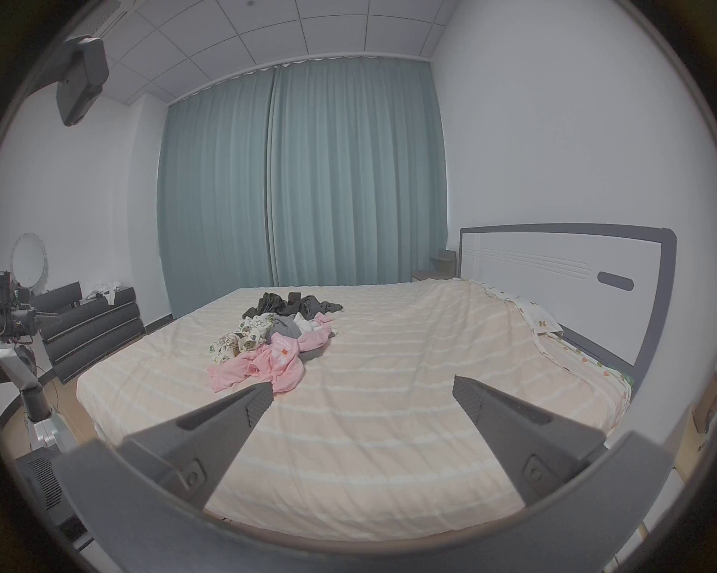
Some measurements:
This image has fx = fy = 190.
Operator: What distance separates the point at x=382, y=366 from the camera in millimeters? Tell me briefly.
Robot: I'd estimate 534 mm.
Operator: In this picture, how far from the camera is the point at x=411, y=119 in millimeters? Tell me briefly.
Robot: Around 1501 mm.
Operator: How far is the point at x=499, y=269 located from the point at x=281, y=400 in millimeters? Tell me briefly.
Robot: Estimated: 1274 mm.
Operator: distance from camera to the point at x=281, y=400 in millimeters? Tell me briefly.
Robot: Approximately 414 mm.
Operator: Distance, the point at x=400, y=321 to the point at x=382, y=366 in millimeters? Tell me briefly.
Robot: It comes to 338 mm.
